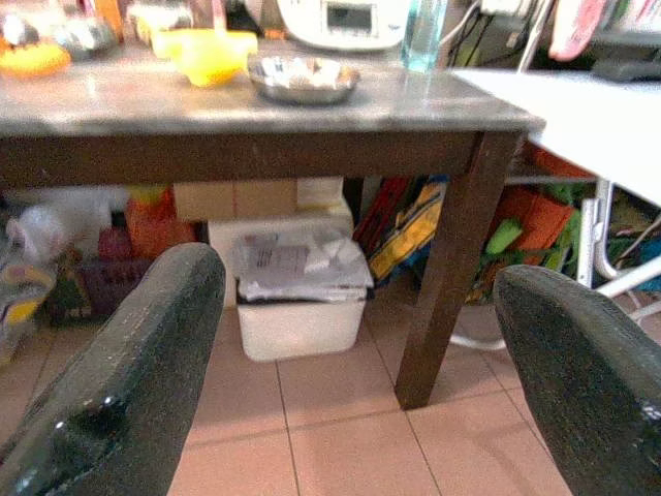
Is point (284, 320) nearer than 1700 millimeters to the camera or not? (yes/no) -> yes
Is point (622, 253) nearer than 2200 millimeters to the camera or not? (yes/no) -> yes
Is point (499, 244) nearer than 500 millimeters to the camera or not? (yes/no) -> no
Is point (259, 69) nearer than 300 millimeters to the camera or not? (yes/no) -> no
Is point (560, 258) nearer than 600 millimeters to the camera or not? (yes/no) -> no
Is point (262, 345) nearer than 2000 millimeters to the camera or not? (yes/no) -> yes
